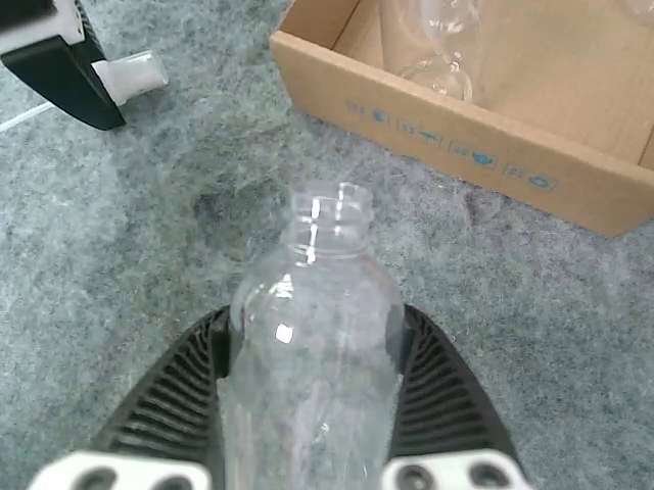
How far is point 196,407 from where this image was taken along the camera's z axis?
0.09 meters

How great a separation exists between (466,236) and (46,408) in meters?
0.22

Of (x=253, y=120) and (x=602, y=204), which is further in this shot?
(x=253, y=120)

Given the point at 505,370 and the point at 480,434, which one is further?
the point at 505,370

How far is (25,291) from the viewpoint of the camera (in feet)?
0.81

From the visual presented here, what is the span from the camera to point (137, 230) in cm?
24.0

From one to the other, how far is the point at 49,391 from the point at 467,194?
22.8cm

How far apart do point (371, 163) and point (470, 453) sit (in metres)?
0.17

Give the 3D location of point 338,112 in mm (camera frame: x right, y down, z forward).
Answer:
(1, -66, 227)

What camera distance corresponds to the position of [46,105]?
273 millimetres

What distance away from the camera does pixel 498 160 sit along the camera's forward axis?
0.629 feet

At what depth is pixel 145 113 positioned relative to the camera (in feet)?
0.84

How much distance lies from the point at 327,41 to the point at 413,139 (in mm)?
76

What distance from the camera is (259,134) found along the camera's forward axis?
0.800ft

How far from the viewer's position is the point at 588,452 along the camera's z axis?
188 mm

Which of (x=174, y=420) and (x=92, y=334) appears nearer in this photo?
(x=174, y=420)

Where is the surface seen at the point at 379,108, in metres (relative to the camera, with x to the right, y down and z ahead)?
(0.019, -0.060, 0.203)
